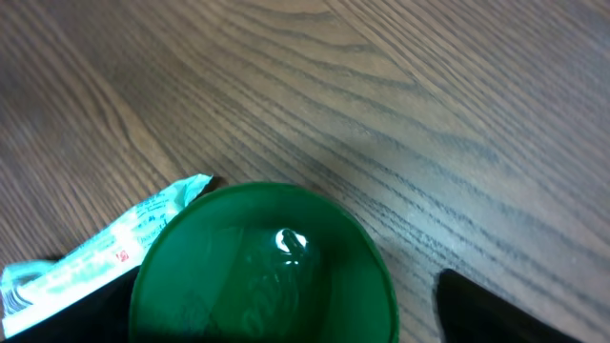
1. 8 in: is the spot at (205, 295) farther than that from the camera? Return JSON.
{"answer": false}
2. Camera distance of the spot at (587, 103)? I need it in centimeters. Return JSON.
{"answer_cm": 15.0}
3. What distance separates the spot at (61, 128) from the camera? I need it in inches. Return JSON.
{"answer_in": 7.3}
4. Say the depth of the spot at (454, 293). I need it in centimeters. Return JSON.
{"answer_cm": 8.3}
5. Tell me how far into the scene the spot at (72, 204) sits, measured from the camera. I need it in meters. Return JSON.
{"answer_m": 0.175}
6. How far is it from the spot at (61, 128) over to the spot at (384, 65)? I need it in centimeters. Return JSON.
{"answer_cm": 19.2}
